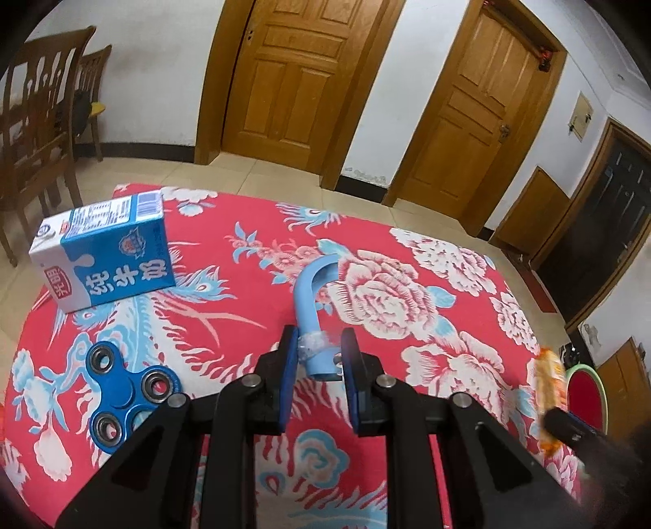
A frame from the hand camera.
The actual distance between the light-blue curved hook at pixel 309,293 and the blue-and-white milk carton at pixel 110,252 is close to 13.2 centimeters.
Relative to the camera, the light-blue curved hook at pixel 309,293 sits at a depth of 13.4 centimeters.
The picture puts the spot at 300,427 at a depth of 12.6 centimeters.
Between the spot at 348,313 and the blue-and-white milk carton at pixel 110,252, the one that lies farther from the camera is the spot at 348,313.
From the viewpoint of this photo, the blue fidget spinner at pixel 126,395 is 9.5 centimeters away.
The spot at 292,444 appears at a camera distance of 11.7 centimeters.
A straight line from the blue fidget spinner at pixel 126,395 to the spot at 414,365 would be 20.2 centimeters long.
